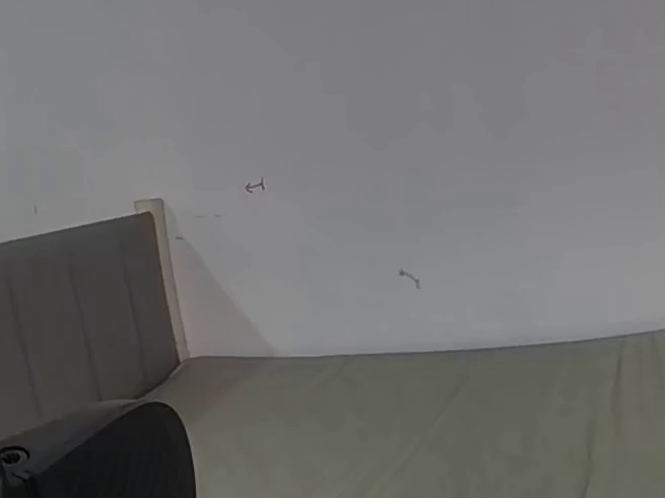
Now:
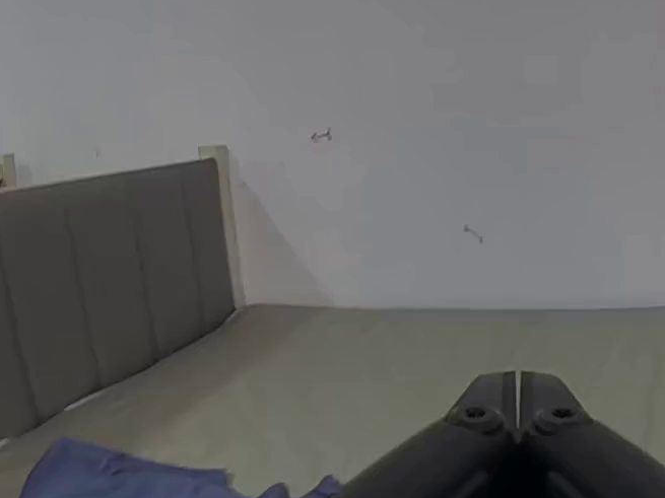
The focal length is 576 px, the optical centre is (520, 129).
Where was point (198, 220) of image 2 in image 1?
[137, 275]
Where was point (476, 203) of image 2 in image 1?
[410, 246]
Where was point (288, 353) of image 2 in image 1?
[233, 405]
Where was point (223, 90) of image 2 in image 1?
[156, 142]
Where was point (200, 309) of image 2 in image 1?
[143, 365]
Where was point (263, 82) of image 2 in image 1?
[194, 133]
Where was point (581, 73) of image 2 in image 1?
[507, 113]
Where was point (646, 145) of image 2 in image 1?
[575, 180]
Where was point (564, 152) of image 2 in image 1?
[495, 192]
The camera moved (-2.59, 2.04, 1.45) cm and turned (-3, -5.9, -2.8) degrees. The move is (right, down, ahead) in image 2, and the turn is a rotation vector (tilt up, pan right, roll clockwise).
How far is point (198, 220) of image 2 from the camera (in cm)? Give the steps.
Match in image 1: (137, 275)
Lens distortion: too large to triangulate
Estimated depth ~ 110.8 cm
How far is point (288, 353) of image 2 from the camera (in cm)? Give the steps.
Match in image 1: (233, 405)
Lens distortion: too large to triangulate
Estimated depth ~ 96.1 cm
